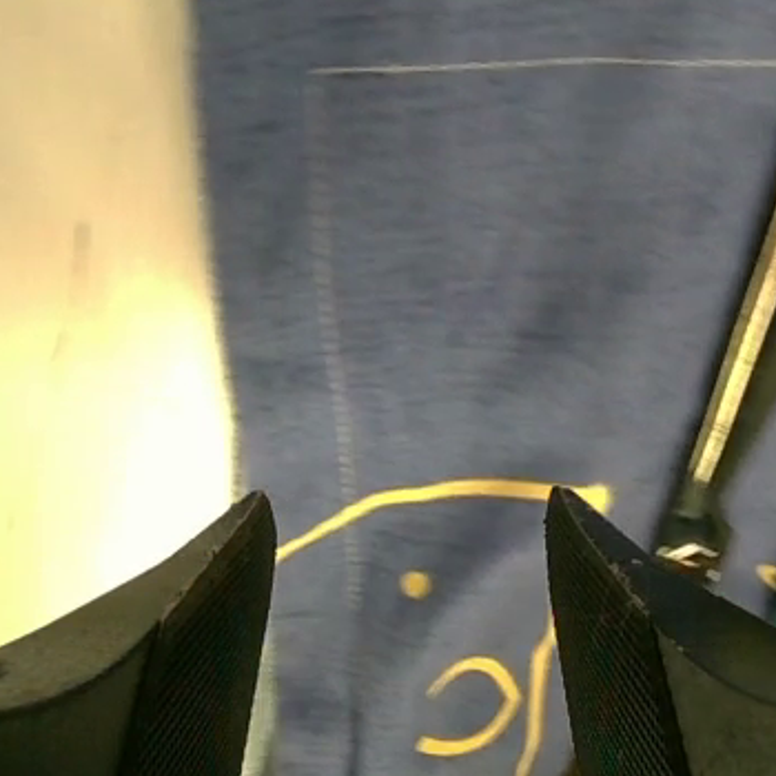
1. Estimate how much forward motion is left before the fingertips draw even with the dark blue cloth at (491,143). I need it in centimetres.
5.0 cm from the fingertips.
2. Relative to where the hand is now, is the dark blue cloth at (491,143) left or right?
Confirmed: right.
